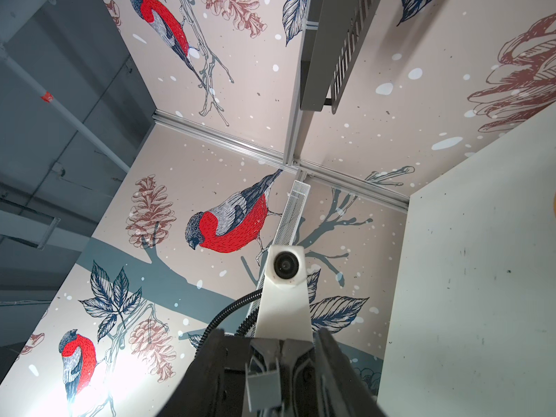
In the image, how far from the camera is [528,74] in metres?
0.396

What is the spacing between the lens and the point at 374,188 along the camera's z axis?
81.2cm

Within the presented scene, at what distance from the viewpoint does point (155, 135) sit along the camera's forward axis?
851 mm

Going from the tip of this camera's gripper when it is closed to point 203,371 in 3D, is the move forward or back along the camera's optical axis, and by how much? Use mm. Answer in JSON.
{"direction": "back", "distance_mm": 25}

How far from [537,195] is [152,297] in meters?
0.882

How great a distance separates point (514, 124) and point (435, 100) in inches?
5.87

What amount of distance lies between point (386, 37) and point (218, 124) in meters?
0.556

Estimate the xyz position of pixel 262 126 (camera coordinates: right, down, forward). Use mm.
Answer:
(-50, -241, 730)

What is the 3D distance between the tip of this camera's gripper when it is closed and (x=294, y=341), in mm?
76

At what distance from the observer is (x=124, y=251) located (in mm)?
728

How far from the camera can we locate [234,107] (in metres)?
0.700

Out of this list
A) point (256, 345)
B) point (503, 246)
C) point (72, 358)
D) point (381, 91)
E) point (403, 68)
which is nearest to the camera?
point (256, 345)

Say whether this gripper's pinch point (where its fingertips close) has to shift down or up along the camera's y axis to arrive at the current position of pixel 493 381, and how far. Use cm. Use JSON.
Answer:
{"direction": "down", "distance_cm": 17.9}

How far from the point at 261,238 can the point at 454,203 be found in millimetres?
518

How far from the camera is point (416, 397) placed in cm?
47.4

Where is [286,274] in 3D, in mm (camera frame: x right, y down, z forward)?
(6, 52, 199)

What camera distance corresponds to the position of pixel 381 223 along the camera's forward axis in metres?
0.807

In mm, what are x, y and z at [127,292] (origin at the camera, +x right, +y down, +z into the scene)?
(-456, 238, 694)

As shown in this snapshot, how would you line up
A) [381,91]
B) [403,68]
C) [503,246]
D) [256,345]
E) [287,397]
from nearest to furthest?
[287,397]
[256,345]
[503,246]
[403,68]
[381,91]

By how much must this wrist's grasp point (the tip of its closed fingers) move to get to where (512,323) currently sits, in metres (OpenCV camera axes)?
(0.335, 0.102, 0.251)

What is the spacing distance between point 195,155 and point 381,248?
0.707 meters

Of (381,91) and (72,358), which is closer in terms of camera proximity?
(381,91)

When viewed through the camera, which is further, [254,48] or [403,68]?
[254,48]

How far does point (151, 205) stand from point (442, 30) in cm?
84.1

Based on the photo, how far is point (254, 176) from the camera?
828 mm

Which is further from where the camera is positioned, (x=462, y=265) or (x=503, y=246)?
(x=462, y=265)

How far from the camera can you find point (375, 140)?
0.640 metres
